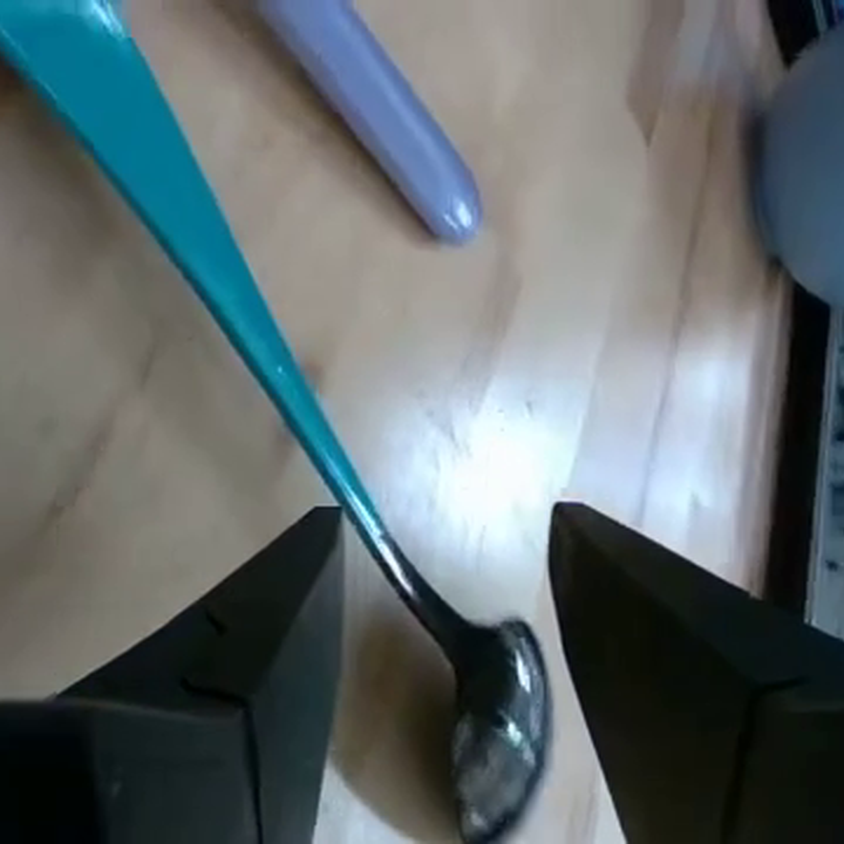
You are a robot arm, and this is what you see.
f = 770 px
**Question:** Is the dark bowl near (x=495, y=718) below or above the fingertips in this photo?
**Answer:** Below.

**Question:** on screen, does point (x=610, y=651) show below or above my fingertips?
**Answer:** Below.

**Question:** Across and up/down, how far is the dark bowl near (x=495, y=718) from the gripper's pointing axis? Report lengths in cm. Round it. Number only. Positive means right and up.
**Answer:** [1, -5]

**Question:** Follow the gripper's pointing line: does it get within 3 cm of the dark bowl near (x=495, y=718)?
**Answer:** No.

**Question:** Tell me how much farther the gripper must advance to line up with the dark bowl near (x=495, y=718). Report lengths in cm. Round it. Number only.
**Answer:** 2

